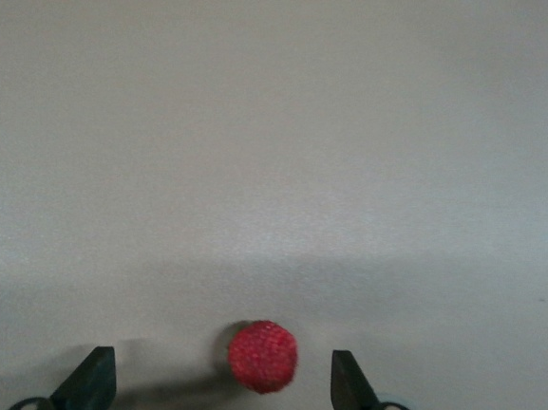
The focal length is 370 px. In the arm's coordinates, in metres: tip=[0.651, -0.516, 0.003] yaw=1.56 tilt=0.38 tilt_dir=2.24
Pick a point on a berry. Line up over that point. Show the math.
Berry: pixel (263, 356)
Spot straight below the gripper: (220, 367)
Error right in the image ≈ 0.015 m
Error up in the image ≈ 0.007 m
Image right, in the arm's axes = (cos(yaw), sin(yaw)) = (cos(1.56), sin(1.56)) = (0.011, 1.000)
Image up, in the arm's axes = (-sin(yaw), cos(yaw)) = (-1.000, 0.011)
Move = error right × image right + error up × image up = 0.015 × (0.011, 1.000) + 0.007 × (-1.000, 0.011) = (-0.007, 0.015) m
Goal = tip + move = (0.651, -0.516) + (-0.007, 0.015) = (0.644, -0.501) m
Length of the move = √((-0.007)² + 0.015²) = 0.017 m
Lined up already (within 0.02 m)? 0.017 < 0.02, so yes
